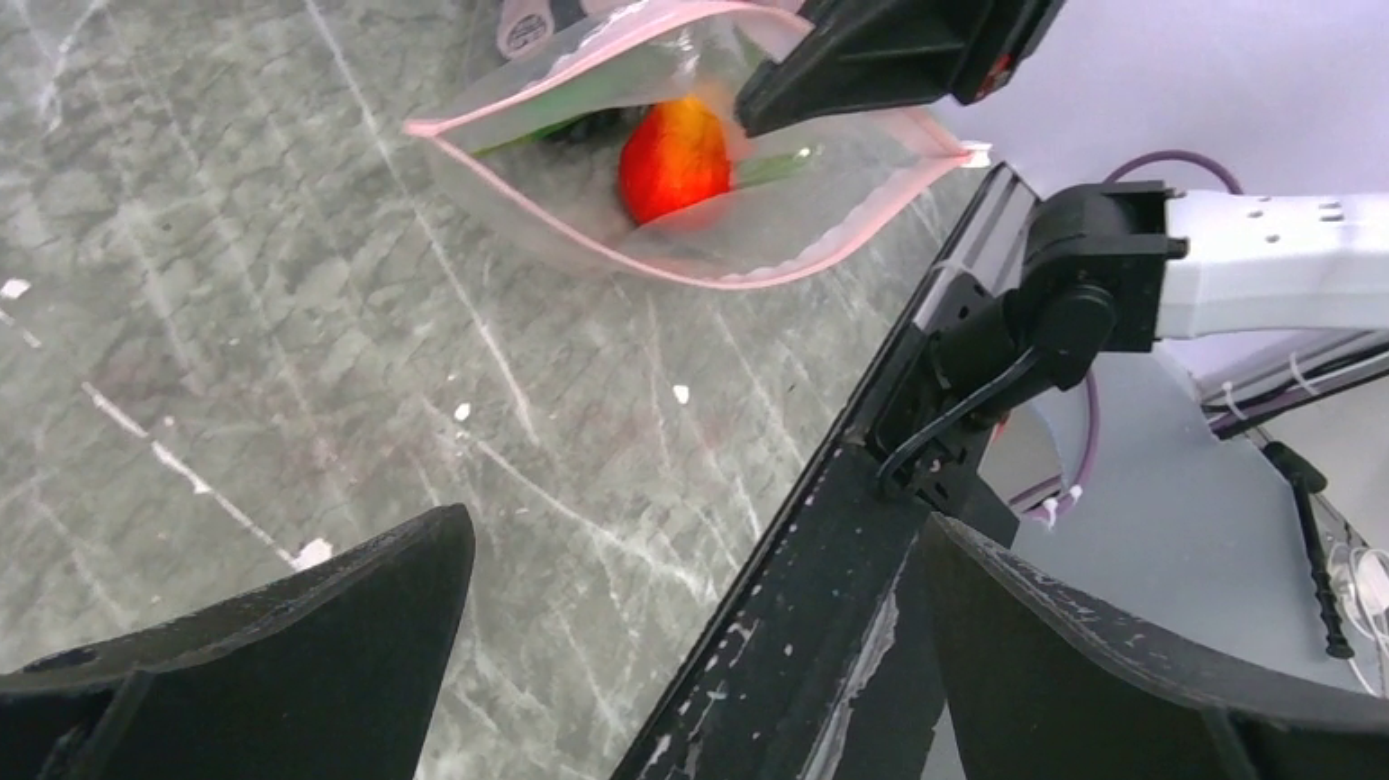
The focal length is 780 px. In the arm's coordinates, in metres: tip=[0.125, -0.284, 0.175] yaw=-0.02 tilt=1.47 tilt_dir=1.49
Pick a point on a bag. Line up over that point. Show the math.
Bag: at (827, 179)
Spot straight below the gripper: (457, 699)
Error right in the image ≈ 0.083 m
Error up in the image ≈ 0.204 m
Image right, in the arm's axes = (cos(yaw), sin(yaw)) = (cos(-0.02), sin(-0.02)) = (1.000, -0.020)
Image up, in the arm's axes = (-sin(yaw), cos(yaw)) = (0.020, 1.000)
Move = error right · image right + error up · image up = 0.083 · (1.000, -0.020) + 0.204 · (0.020, 1.000) = (0.087, 0.202) m
Goal = tip + move = (0.125, -0.284) + (0.087, 0.202) = (0.212, -0.082) m
Length of the move = √(0.087² + 0.202²) = 0.220 m
Lined up already (within 0.02 m)? 0.220 ≥ 0.02, so no
